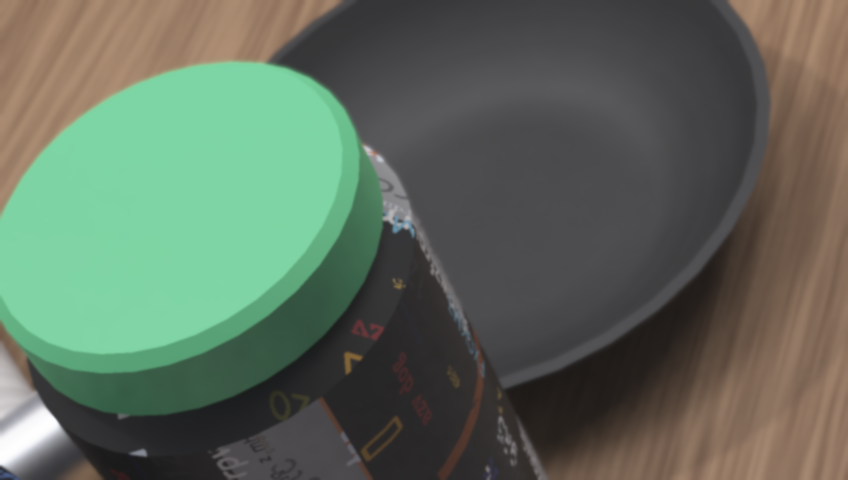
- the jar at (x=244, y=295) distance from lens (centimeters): 29
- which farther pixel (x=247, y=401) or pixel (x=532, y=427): pixel (x=532, y=427)
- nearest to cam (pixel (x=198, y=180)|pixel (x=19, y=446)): pixel (x=198, y=180)
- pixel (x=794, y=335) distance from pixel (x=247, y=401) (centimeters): 17
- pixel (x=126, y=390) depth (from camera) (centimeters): 30
